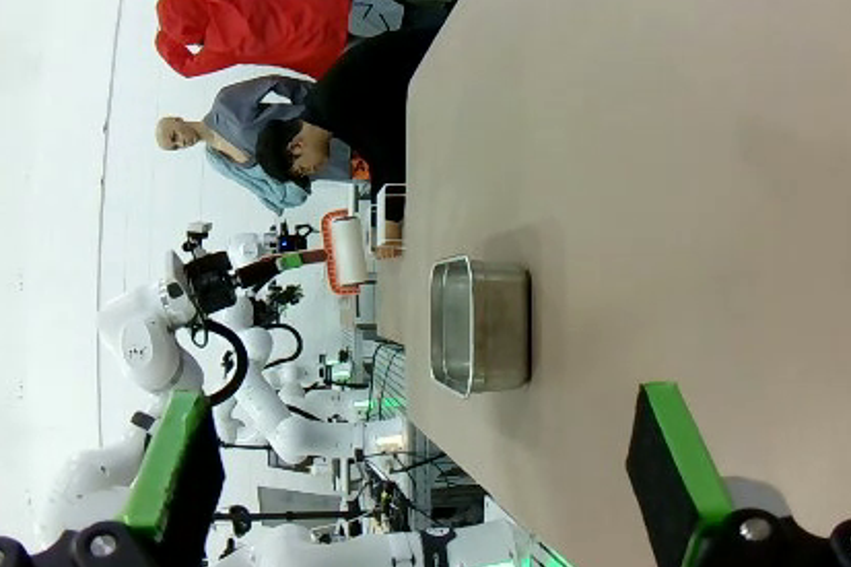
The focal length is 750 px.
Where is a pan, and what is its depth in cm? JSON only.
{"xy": [483, 324], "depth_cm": 61.5}
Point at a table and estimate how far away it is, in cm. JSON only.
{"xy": [763, 71], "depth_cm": 33.0}
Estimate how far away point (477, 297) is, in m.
0.616
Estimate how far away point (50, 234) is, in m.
4.372
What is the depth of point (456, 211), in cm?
92.8
